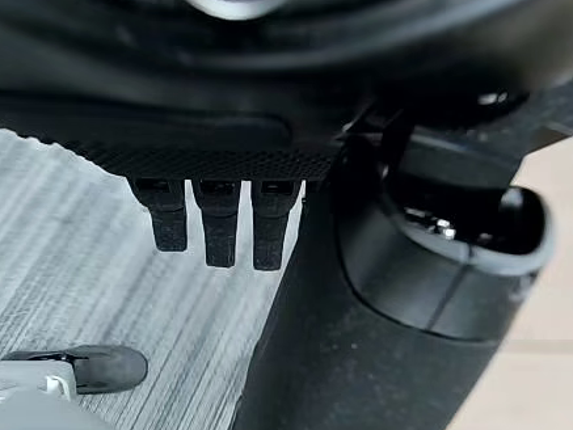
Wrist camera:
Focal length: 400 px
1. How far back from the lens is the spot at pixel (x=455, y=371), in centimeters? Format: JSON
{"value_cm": 6.2}
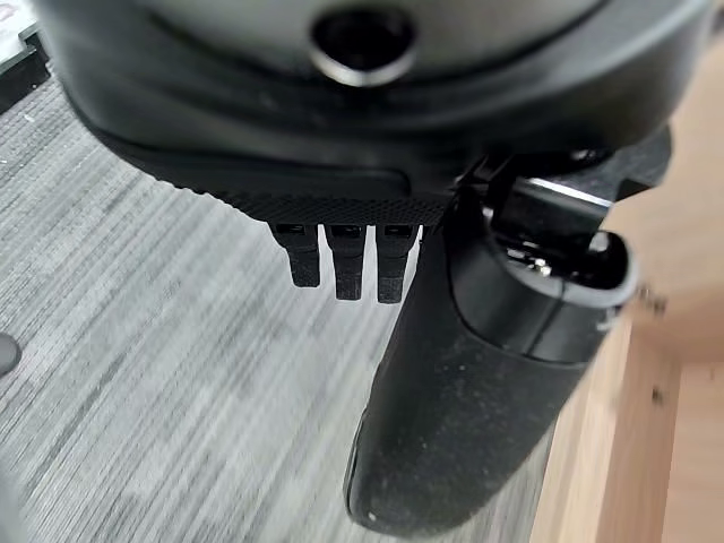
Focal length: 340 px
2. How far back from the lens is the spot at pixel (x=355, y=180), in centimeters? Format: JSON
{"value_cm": 6.1}
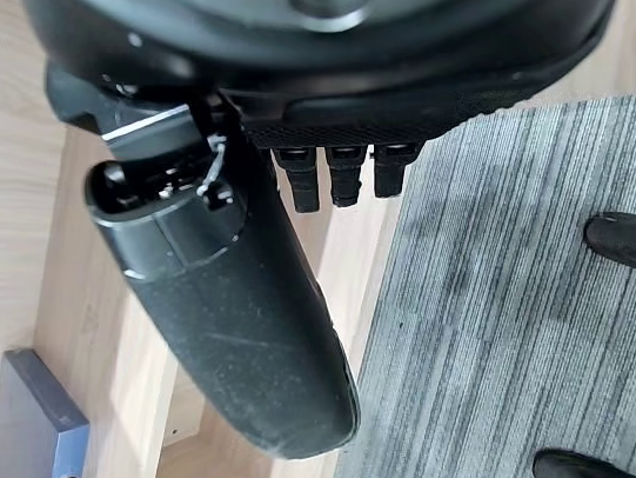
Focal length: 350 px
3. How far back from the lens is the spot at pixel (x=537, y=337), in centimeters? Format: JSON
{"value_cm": 57.1}
